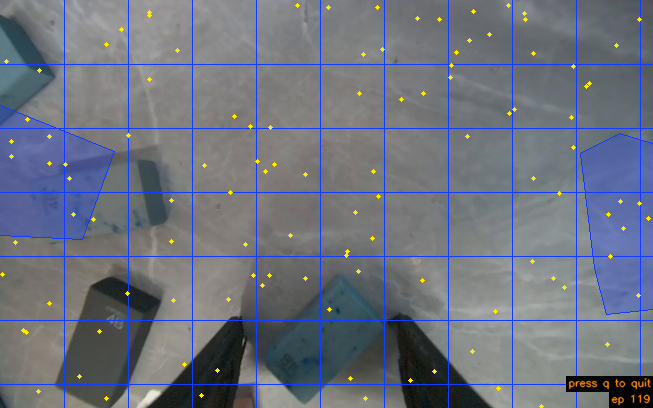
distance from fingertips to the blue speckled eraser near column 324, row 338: 6 mm
